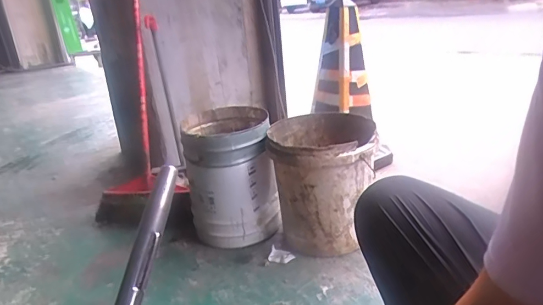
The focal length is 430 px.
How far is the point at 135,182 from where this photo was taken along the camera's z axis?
1327 mm

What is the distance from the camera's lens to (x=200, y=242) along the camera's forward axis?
4.209 feet

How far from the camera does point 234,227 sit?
118.8cm

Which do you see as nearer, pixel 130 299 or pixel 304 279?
pixel 130 299

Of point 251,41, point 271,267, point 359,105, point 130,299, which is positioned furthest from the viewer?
point 359,105

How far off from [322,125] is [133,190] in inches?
24.34

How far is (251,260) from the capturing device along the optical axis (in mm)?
1174

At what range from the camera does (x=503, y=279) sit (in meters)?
0.333

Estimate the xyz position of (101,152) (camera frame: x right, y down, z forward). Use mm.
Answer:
(-797, 1, 2038)

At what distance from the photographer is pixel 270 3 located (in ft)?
5.258

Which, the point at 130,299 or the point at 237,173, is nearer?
the point at 130,299

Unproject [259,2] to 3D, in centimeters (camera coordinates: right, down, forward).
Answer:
(-4.2, -53.8, 155.2)

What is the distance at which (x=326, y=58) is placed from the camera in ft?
5.998

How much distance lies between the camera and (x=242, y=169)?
1.134m

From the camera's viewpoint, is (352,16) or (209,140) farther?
(352,16)

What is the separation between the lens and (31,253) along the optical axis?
4.162 ft

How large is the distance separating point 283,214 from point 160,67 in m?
0.699

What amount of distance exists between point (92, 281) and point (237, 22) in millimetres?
1015

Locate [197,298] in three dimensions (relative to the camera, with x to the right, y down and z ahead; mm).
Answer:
(-176, 348, 1036)

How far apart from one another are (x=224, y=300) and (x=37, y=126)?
175.2 cm

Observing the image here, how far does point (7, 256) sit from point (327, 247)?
918mm

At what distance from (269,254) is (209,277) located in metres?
0.176

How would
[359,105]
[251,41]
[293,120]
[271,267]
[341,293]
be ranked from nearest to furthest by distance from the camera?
1. [341,293]
2. [271,267]
3. [293,120]
4. [251,41]
5. [359,105]
